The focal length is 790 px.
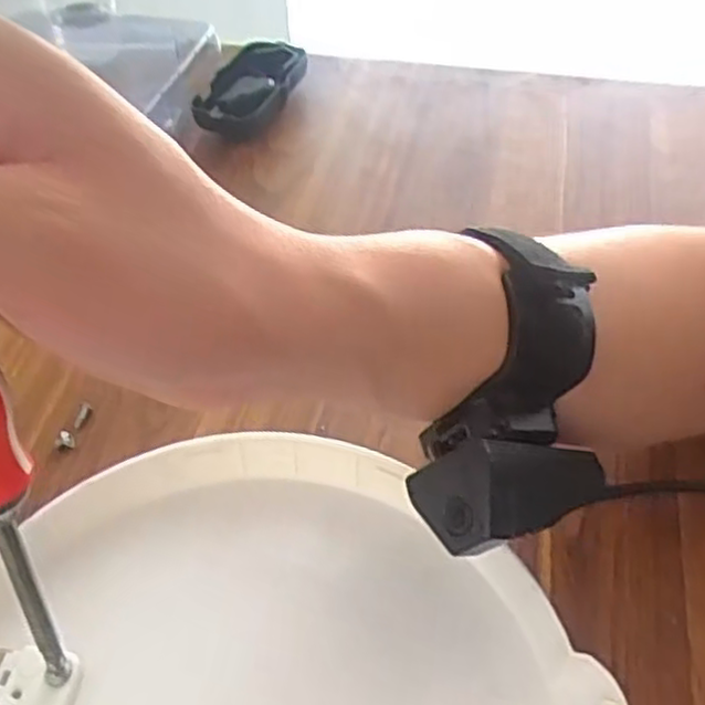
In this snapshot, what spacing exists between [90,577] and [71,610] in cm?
1.3

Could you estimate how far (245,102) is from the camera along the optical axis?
0.569 metres

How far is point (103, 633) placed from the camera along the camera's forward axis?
27.7 cm

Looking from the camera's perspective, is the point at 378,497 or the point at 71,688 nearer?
the point at 71,688

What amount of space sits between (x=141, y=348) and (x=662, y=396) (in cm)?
22.3

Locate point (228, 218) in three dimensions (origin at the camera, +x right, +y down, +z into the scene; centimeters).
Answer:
(-2.8, -3.1, 17.9)

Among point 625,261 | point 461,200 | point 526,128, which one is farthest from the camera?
point 526,128

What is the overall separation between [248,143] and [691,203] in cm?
29.5

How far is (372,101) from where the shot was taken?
0.607 meters

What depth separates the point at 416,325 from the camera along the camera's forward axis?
219mm

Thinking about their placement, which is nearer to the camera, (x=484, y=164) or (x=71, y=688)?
(x=71, y=688)

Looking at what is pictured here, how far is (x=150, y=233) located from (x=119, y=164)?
1.6 cm

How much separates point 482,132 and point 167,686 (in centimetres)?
43.1

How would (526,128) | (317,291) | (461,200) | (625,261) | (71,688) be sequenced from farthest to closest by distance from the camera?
1. (526,128)
2. (461,200)
3. (625,261)
4. (71,688)
5. (317,291)

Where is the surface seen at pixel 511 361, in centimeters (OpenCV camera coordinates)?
(4.9, 0.3, 24.5)

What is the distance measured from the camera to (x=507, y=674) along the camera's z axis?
0.879ft

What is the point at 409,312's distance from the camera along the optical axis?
21.5 centimetres

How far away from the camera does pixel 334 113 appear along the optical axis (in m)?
0.592

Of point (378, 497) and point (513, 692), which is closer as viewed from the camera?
point (513, 692)

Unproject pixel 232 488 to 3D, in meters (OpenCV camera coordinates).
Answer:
(-0.048, 0.055, 0.320)

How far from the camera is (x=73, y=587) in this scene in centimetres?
28.9

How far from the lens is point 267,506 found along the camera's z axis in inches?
12.45

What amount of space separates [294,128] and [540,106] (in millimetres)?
182
